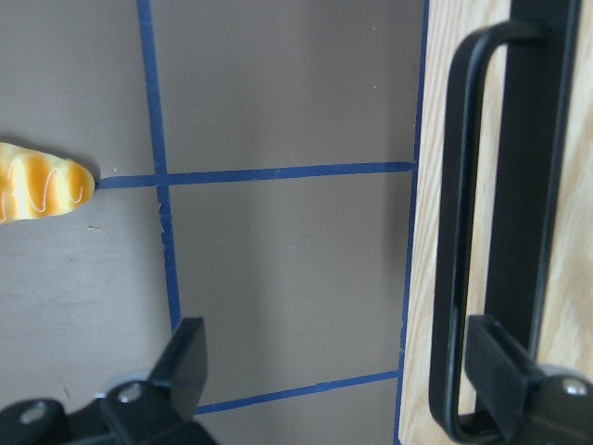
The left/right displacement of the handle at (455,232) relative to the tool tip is 4cm to the right.
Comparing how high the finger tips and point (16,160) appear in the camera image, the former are lower.
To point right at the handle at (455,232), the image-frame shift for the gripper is up.
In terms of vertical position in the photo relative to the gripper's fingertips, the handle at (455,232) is further up.
